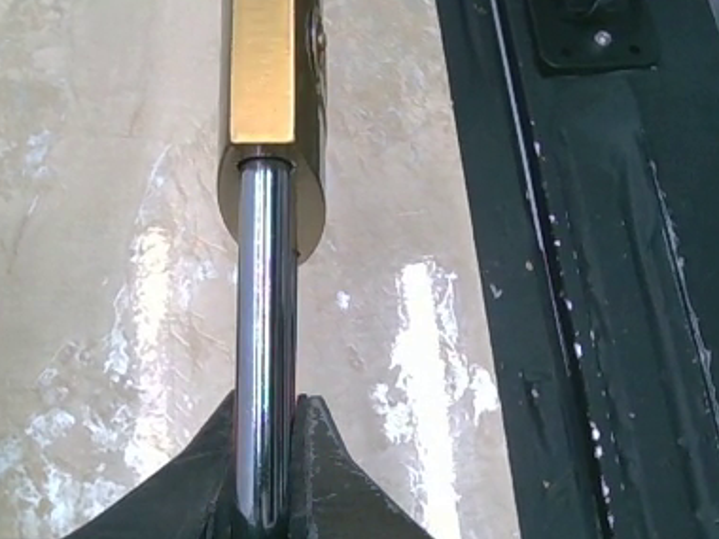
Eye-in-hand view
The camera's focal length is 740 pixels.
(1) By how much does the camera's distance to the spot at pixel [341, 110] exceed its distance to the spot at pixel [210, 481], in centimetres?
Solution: 31.4cm
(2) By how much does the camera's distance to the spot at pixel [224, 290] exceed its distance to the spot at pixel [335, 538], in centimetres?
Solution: 28.4cm
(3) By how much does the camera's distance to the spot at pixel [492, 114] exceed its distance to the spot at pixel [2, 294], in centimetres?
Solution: 7.4cm
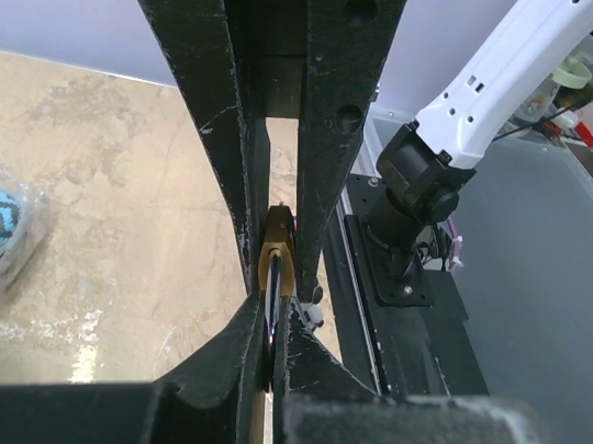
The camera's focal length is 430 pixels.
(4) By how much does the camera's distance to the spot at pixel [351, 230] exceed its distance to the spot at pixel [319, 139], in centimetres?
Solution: 39.0cm
